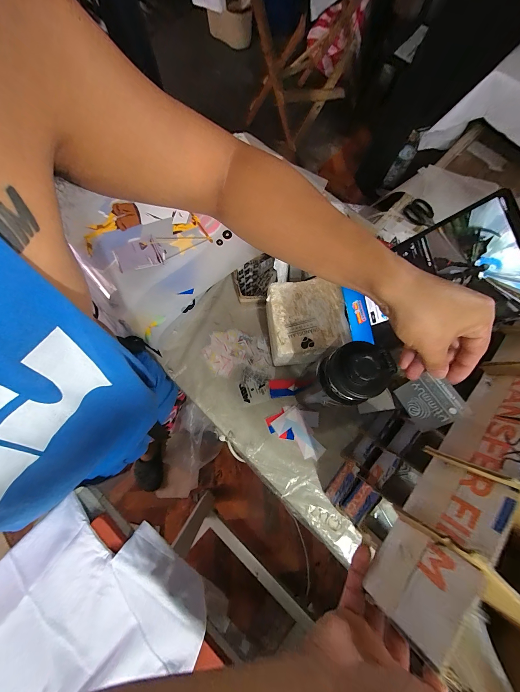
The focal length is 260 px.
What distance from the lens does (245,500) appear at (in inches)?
43.65

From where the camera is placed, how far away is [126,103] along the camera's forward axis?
18.2 cm

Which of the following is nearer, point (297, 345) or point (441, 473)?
point (441, 473)

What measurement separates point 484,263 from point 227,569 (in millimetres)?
1246

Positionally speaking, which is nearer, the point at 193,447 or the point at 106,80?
the point at 106,80

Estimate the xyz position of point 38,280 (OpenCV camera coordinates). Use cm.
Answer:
(-15.0, -4.5, 17.7)

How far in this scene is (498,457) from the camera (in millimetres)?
235

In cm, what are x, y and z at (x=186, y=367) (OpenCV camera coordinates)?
(-15.4, 4.5, 54.9)

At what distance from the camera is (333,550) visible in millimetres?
478

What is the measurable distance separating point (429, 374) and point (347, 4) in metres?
2.282

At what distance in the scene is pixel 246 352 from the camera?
56.1 centimetres

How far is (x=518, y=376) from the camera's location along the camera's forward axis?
0.929 feet

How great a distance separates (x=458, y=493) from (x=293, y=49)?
8.840ft

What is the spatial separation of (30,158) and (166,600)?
486 millimetres

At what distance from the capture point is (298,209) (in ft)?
0.816

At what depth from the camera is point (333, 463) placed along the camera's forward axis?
53.0 centimetres

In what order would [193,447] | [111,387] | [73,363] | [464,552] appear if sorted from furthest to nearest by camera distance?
[193,447], [111,387], [73,363], [464,552]

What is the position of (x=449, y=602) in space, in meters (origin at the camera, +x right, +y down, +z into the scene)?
(0.136, 0.184, 0.187)

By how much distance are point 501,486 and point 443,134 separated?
998 mm

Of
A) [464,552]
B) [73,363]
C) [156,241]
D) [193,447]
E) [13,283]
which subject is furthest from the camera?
[193,447]

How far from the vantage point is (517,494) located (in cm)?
20.8

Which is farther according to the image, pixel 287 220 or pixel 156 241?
pixel 156 241

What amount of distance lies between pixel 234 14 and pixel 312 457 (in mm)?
2844
